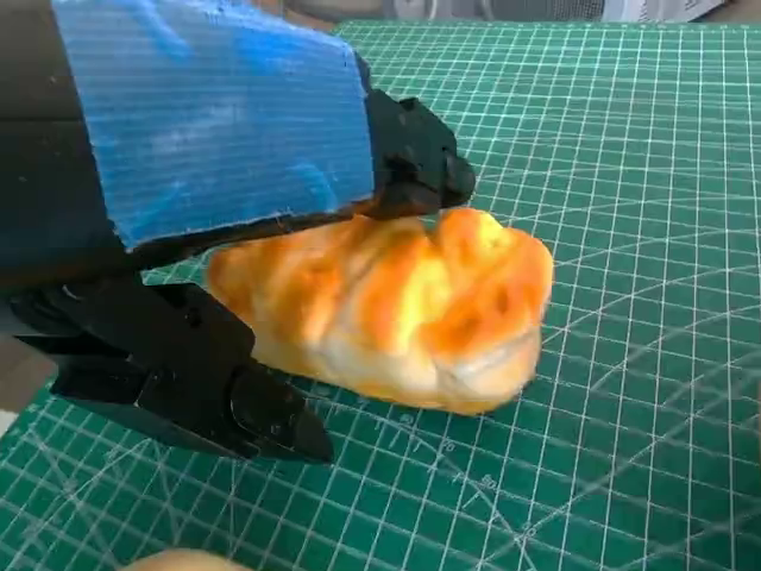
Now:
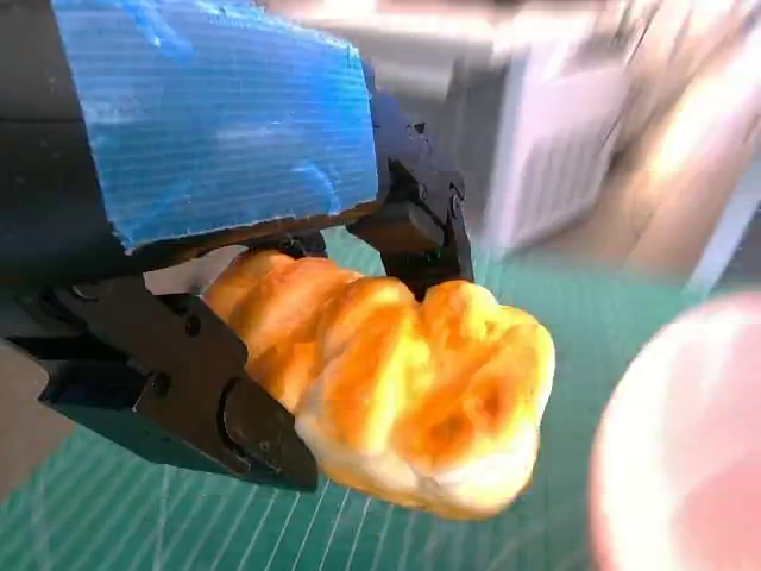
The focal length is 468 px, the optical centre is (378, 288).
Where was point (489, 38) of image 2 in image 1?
out of view
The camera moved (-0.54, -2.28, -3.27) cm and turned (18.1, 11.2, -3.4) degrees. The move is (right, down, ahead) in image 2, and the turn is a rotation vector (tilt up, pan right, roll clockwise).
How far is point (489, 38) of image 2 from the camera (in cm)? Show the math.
Match in image 1: out of view, so can't triangulate
Depth ≈ 85.1 cm
